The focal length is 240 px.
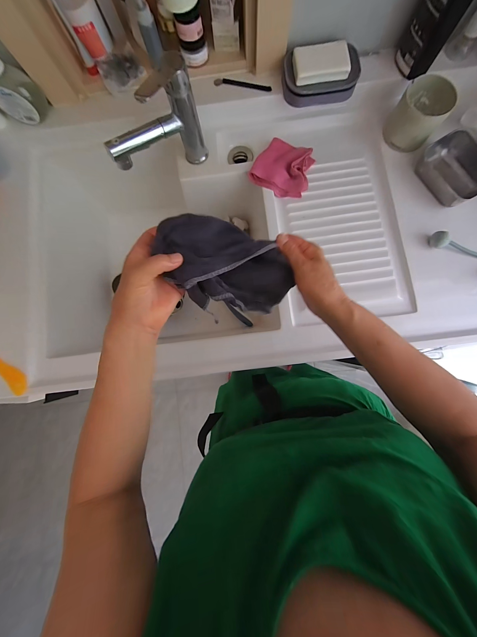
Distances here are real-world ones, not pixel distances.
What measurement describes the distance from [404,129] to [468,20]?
212mm

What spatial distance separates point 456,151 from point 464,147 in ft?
0.043

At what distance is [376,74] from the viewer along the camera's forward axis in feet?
1.708

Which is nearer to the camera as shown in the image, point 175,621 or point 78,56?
point 175,621

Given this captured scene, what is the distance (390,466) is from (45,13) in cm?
84.5

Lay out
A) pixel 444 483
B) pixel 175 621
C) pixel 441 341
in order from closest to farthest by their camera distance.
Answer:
pixel 175 621, pixel 444 483, pixel 441 341

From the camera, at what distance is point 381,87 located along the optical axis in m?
0.527

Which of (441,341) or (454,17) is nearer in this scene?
(454,17)

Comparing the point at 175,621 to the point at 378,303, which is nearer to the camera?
the point at 175,621

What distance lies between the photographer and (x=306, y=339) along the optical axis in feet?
2.037

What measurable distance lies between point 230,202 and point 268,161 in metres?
0.141

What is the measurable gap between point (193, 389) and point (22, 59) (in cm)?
132.5

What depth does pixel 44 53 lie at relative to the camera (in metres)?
0.428

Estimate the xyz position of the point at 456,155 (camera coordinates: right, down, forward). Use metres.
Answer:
(0.472, -0.354, 0.505)

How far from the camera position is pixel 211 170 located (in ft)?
1.795

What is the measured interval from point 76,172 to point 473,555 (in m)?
0.900

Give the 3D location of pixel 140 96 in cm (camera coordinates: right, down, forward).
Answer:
(-14.4, -32.9, 34.9)

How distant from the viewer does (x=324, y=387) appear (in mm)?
386

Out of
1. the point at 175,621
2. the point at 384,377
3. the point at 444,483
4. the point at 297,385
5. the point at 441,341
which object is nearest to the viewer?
the point at 175,621

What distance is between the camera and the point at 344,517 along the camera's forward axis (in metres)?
0.180

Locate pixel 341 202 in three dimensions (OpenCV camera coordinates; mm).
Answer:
(236, -267, 538)

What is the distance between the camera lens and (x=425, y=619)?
131 mm

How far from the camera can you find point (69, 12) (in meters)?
0.440
